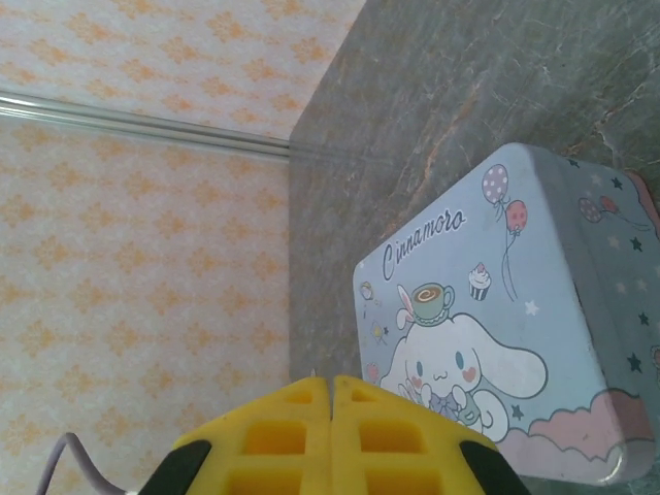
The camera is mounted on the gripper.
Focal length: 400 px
Tell me how far into the scene pixel <527, 355> sits, measured from the camera. Roughly is fine.
154 millimeters
What's the depth of pixel <56, 276> in this frame? Roughly is fine.
678 millimeters
Need depth of pixel <216, 102> from the camera. Roughly is fine.
746 millimeters
How much more distant from the viewpoint is pixel <74, 119> than pixel <331, 210>? Roughly is fine.
158 millimeters
Tell me the depth offset from pixel <505, 263> to pixel <95, 304>. Roughly is fine.
523 millimeters
dist pixel <216, 102> to pixel <56, 276>? Roughly is fine.
412 millimeters
Estimate the true distance between pixel <331, 210> and pixel <95, 304>. Roughly is fine.
450 millimeters
I want to know how far pixel <74, 119> is from pixel <527, 355>. Roughly is fine.
843 millimeters
